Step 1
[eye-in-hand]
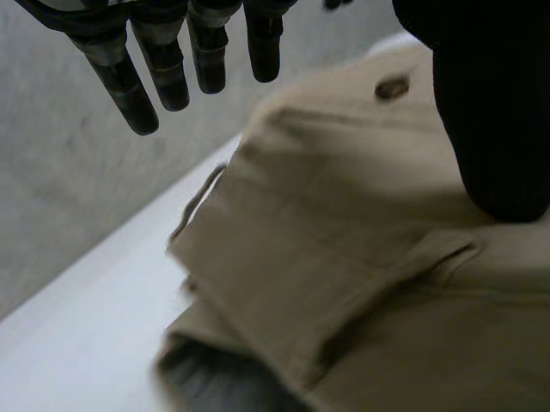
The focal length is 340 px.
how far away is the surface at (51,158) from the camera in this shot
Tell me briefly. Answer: The camera is 50.8 cm from the surface at (51,158).
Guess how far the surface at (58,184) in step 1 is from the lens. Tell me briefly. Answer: Approximately 51.4 cm.
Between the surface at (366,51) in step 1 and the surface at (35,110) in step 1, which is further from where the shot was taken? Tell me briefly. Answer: The surface at (366,51) in step 1 is further away.
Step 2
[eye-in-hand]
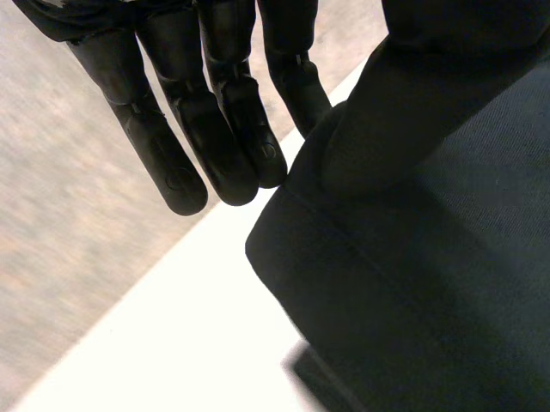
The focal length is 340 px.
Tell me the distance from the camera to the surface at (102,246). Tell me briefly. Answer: Around 56.7 cm.
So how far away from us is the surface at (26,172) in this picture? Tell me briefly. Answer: 50.0 cm or so.
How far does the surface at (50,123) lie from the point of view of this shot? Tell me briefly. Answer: Around 50.7 cm.
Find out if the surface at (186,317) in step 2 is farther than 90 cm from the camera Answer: no
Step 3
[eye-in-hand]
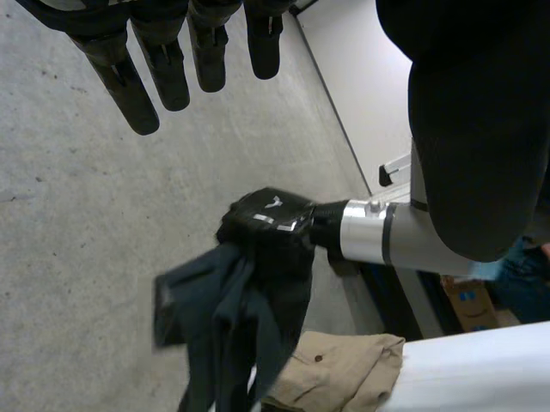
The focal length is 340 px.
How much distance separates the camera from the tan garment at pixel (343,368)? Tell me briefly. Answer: I'd estimate 57.7 cm.
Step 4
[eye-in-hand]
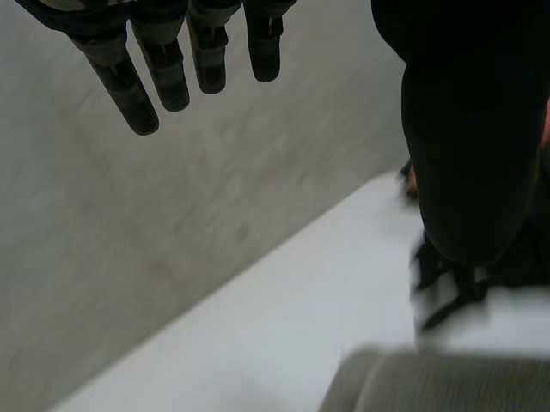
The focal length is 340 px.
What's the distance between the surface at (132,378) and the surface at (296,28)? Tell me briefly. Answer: They're about 79.5 cm apart.
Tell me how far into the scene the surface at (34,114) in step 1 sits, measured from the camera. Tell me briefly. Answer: It's roughly 49.4 cm from the lens.
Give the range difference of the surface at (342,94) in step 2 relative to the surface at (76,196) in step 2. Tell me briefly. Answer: The gap is 17.3 cm.
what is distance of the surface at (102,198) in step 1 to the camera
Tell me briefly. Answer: I'd estimate 55.3 cm.
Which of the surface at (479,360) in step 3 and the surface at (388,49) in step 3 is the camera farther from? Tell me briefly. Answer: That would be the surface at (388,49) in step 3.
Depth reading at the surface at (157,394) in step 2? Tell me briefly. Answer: That's 34.5 cm.
